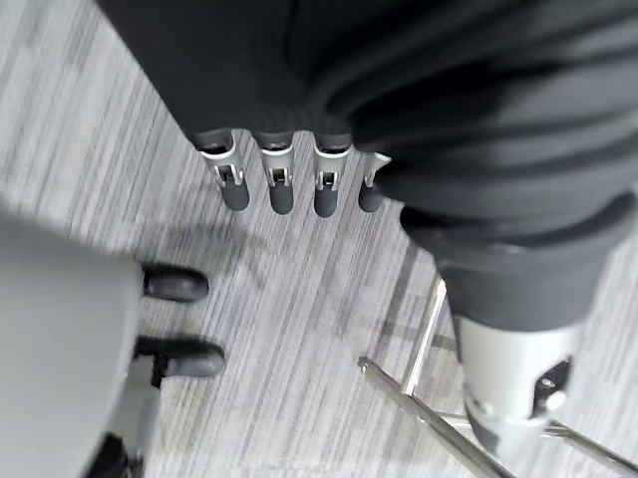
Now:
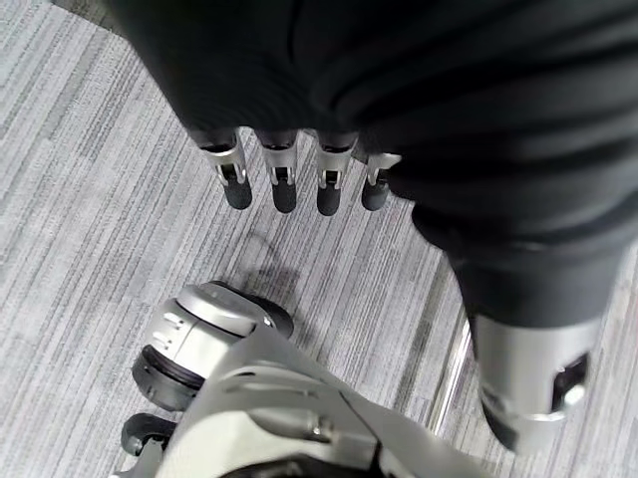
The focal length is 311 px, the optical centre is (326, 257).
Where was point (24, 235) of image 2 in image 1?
[24, 158]
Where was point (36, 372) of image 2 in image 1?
hidden
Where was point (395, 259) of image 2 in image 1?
hidden
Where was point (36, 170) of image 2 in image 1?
[21, 85]
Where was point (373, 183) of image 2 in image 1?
on the gripper
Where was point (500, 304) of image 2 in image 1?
on the gripper
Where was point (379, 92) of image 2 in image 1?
on the gripper
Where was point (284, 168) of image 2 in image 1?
on the gripper
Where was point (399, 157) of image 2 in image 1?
on the gripper
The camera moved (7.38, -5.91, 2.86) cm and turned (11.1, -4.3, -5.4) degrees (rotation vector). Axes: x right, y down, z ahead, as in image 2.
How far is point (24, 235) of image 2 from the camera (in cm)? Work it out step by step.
In image 1: (24, 158)
Lens distortion: small
Without the rotation = (24, 158) rotated by (-11.1, 4.3, 5.4) degrees = (85, 202)
Parallax in x = 85 - 24 = 61 px
Pixels from centre = 85 - 326 = -241 px
Depth = (focal length * move right - pixels from centre * move ahead) / parallax = (311 * 7.38 - (-241) * 2.86) / 61 = (2295.18 - (-689.26)) / 61 = 2984.44 / 61 = 48.9 cm
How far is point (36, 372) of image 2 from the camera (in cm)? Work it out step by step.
In image 1: hidden, so can't triangulate
Depth: about 49.8 cm
